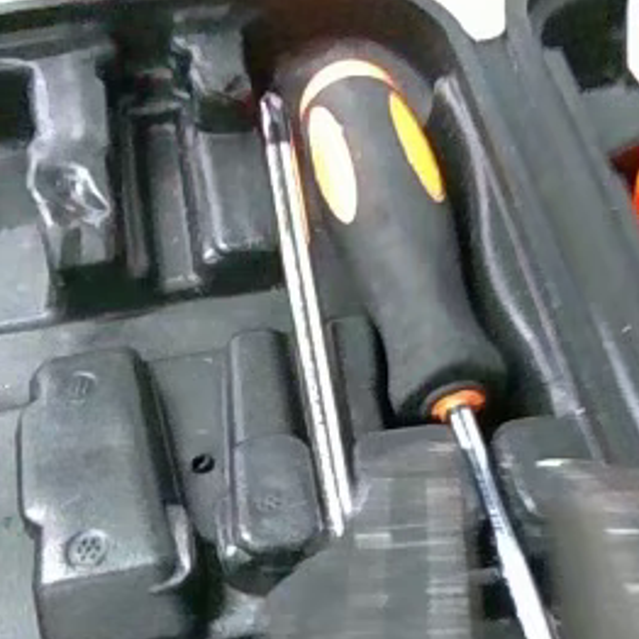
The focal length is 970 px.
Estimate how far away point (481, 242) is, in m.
0.17
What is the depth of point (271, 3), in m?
0.21
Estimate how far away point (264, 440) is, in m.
0.15
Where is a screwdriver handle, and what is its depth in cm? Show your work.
Pixel: (374, 159)
Endpoints: (341, 254), (450, 219)
Apparent size = sqrt((450 - 341)^2 + (254 - 219)^2) = 114 px
Real size: about 2.1 cm
Distance = focal length * real size / apparent size = 970 * 2.1 / 114 = 17.9 cm
